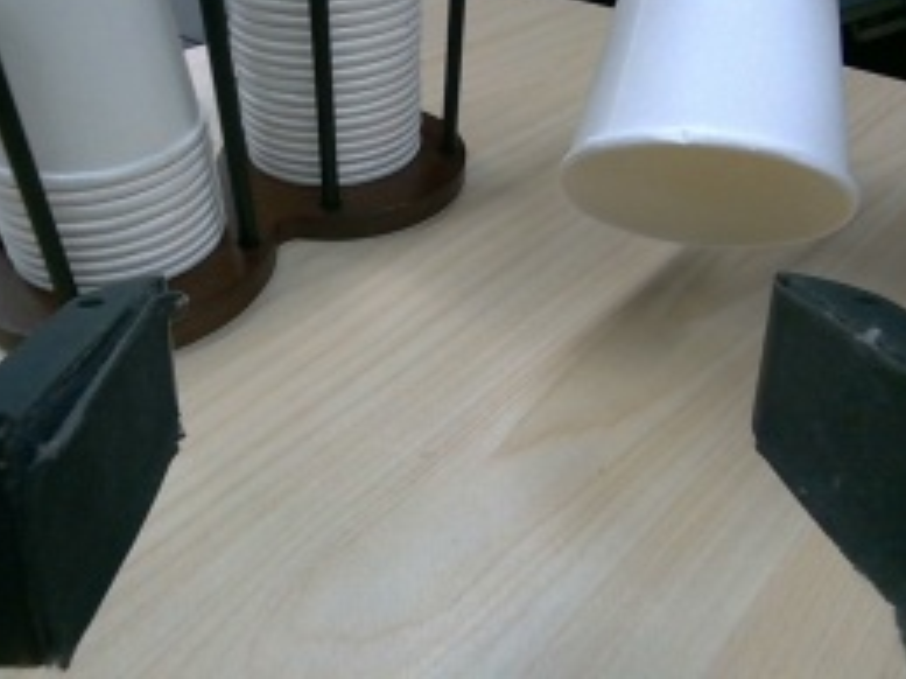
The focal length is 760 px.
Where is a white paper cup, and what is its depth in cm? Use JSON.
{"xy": [708, 162], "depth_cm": 18.6}
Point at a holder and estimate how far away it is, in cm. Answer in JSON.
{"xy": [278, 211], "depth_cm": 28.9}
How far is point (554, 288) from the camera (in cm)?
26.9
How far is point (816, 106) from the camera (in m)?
0.18
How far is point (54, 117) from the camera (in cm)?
21.3
